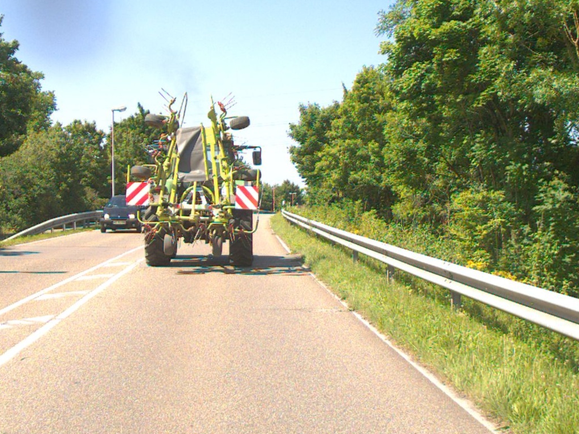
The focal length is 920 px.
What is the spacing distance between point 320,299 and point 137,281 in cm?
386

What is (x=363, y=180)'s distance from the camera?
48744 mm

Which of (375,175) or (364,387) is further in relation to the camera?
(375,175)

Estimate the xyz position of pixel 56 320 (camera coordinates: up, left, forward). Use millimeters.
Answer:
(-1186, 2784, 10856)

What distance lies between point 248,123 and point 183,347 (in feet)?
31.2

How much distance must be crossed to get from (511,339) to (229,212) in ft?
32.1

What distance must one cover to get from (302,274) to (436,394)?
10342 mm

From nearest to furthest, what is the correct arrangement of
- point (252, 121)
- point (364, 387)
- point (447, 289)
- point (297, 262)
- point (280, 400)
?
1. point (280, 400)
2. point (364, 387)
3. point (447, 289)
4. point (252, 121)
5. point (297, 262)

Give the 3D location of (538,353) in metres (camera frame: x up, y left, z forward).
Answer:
(-1.07, -2.03, 7.76)

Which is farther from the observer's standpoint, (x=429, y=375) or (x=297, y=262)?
(x=297, y=262)

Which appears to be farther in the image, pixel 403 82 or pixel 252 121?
pixel 403 82

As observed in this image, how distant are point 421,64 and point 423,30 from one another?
1.62 metres

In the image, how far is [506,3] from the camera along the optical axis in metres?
16.9

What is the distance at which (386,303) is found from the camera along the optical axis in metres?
11.6

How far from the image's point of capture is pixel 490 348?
26.1 ft

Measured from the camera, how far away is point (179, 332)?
9.97 metres

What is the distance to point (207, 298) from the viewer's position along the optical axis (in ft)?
44.6

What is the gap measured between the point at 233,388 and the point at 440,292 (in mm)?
5567

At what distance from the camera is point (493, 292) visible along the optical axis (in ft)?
30.5

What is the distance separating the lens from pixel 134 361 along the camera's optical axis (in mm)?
8238

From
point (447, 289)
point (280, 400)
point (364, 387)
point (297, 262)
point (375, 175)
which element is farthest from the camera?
point (375, 175)

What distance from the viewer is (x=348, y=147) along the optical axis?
1953 inches

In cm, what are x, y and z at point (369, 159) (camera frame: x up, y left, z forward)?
(292, -425, 4948)
